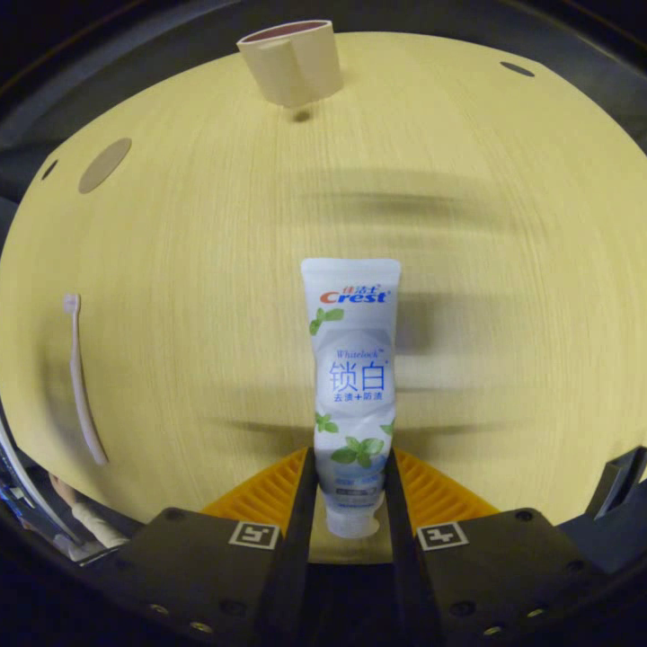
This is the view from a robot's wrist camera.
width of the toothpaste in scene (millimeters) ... 32
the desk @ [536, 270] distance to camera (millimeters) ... 134
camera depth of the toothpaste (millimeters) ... 116
